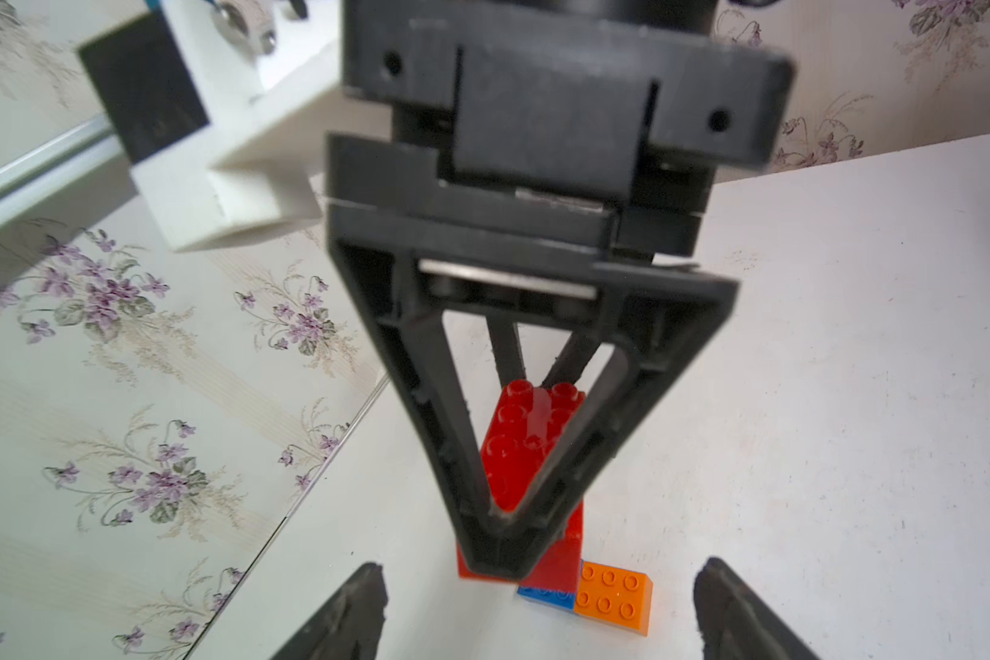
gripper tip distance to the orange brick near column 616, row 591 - 218 millimetres
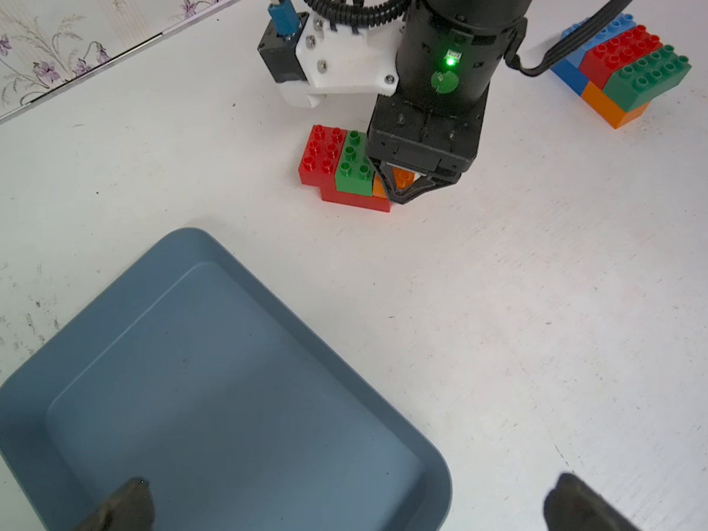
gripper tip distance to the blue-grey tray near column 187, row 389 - 247 millimetres
